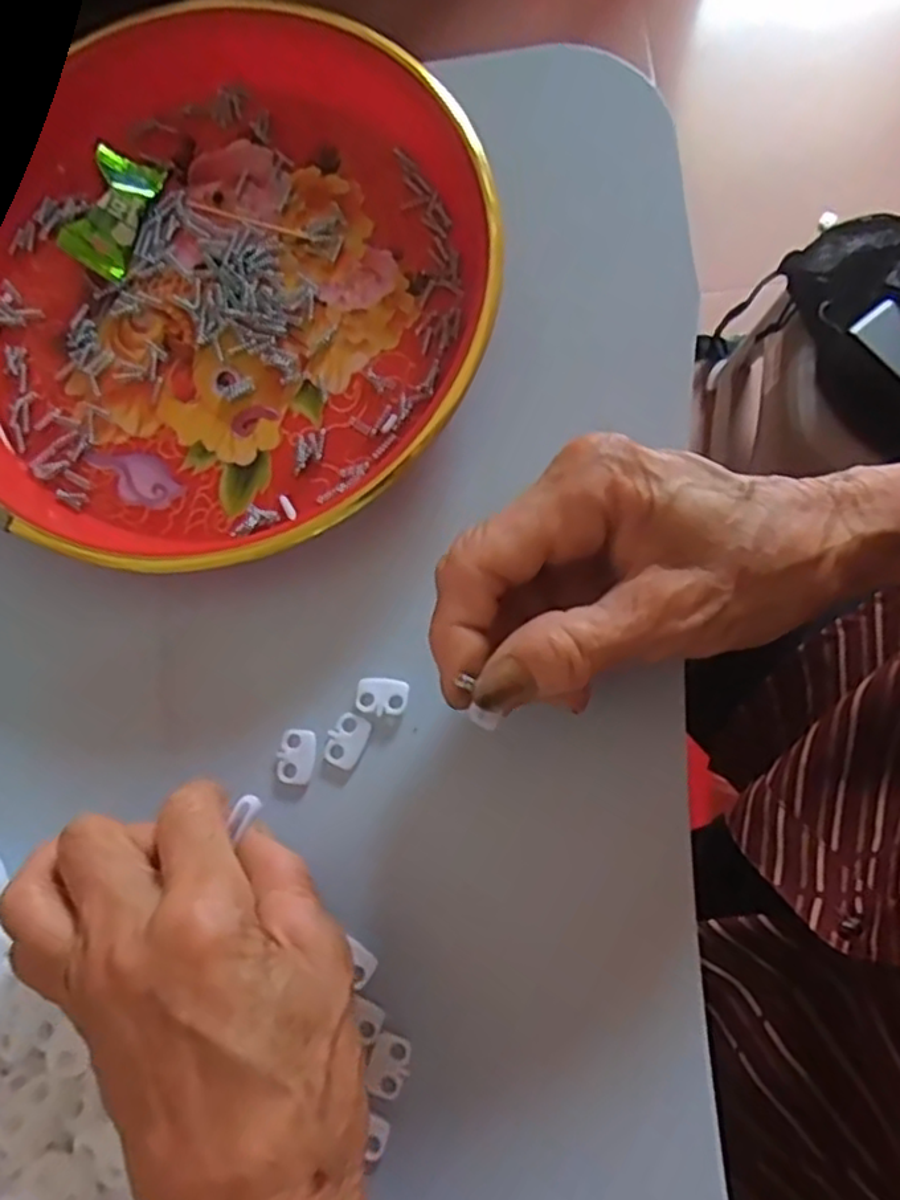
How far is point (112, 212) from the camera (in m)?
0.306
